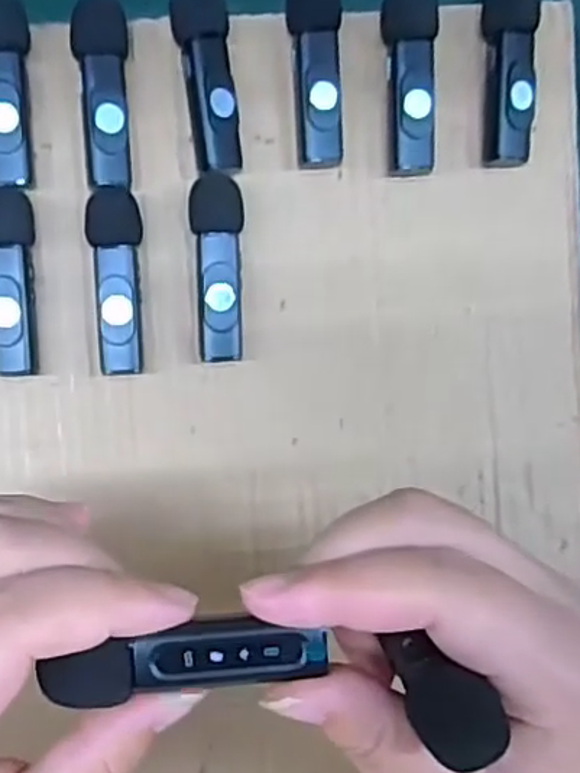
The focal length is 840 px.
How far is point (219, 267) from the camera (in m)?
0.30
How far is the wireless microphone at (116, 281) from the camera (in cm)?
30.3
